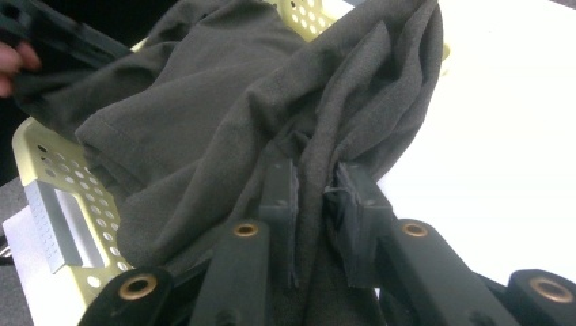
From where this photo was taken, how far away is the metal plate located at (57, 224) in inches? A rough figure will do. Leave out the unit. 8
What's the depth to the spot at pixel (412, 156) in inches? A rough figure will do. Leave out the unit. 10
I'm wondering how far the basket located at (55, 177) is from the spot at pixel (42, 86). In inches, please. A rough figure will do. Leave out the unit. 3
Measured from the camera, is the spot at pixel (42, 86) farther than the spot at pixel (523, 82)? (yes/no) No
